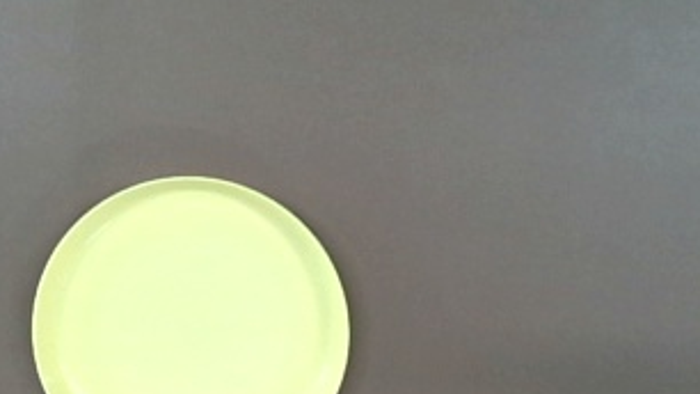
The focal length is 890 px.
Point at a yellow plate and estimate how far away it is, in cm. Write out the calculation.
Pixel: (193, 331)
Opposite edges: (30, 332), (351, 332)
Size in the image = 351 - 30 = 321 px
Actual size ≈ 18.6 cm
Distance from the camera = focal length × actual size / size in the image = 890 × 18.6 / 321 = 51.6 cm
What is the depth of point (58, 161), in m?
0.508
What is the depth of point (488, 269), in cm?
52.0
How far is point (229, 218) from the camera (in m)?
0.511
